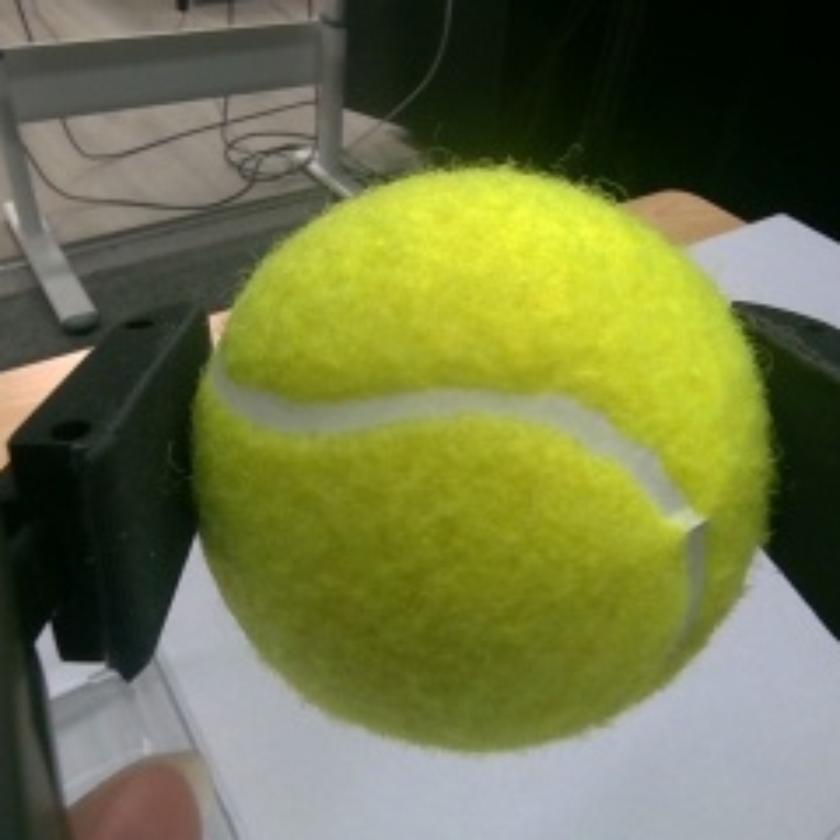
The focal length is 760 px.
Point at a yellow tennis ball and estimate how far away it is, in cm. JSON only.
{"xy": [481, 453], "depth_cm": 7.5}
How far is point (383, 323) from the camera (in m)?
0.078
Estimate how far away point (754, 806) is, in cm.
26.0
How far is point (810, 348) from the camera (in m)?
0.094
